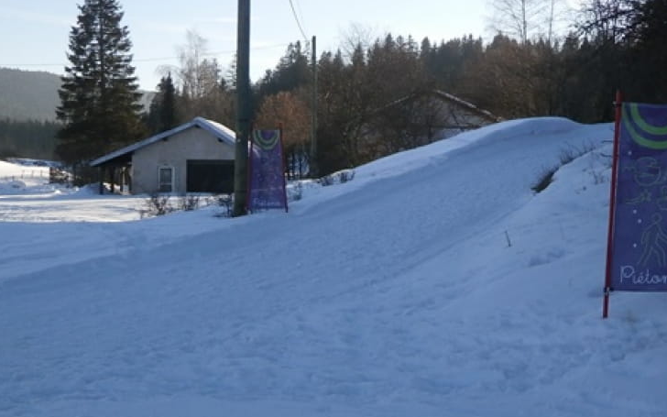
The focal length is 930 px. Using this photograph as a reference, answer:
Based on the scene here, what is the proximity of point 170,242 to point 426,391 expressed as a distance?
968cm

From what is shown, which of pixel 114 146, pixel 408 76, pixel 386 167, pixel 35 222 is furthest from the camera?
pixel 114 146

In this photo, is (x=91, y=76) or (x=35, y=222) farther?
(x=91, y=76)

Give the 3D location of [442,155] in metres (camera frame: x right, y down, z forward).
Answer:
(3.03, -1.48, 25.78)

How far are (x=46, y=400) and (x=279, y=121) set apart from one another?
172ft

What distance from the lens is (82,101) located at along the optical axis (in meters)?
66.8

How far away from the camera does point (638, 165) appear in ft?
26.1

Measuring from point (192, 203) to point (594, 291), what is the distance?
58.6ft

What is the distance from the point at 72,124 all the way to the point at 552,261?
60.8 meters

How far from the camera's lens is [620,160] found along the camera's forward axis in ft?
26.1

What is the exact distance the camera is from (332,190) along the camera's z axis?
889 inches

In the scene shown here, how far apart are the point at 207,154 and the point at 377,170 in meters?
27.9

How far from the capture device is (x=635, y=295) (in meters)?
8.37

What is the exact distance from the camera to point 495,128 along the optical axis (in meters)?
29.5

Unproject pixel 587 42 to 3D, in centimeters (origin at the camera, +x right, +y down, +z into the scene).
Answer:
(446, -291, 1589)

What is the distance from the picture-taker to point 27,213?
2868 cm

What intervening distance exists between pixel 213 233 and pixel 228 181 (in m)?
35.1

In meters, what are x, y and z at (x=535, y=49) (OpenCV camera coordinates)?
(10.81, -8.50, 48.85)

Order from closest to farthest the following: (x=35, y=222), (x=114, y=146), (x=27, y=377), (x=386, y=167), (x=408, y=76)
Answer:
(x=27, y=377)
(x=35, y=222)
(x=386, y=167)
(x=408, y=76)
(x=114, y=146)

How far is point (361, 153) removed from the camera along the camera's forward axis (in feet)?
167

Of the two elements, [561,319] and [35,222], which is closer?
[561,319]

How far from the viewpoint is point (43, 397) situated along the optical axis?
717cm

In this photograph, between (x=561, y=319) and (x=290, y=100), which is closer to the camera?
(x=561, y=319)
